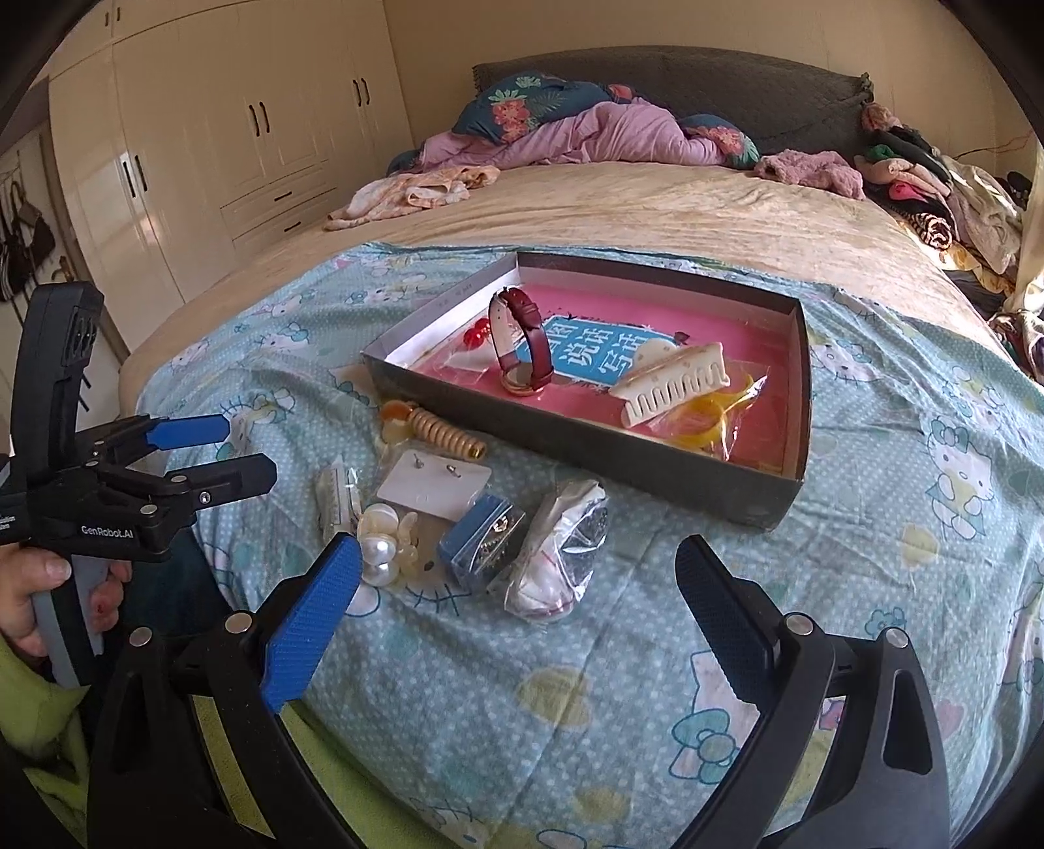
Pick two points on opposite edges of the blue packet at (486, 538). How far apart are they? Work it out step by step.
Physical size: about 4.6 cm
Edge pixels: (452, 575), (516, 506)
Apparent size = sqrt((516 - 452)^2 + (575 - 506)^2) = 94 px
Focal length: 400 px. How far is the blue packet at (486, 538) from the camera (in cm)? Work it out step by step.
Depth = focal length * physical size / apparent size = 400 * 4.6 / 94 = 19.6 cm
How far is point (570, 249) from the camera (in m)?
0.493
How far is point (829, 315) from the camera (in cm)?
31.2
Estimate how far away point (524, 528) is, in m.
0.206
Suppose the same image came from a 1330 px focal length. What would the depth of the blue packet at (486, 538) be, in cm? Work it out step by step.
Depth = focal length * physical size / apparent size = 1330 * 4.6 / 94 = 65.1 cm
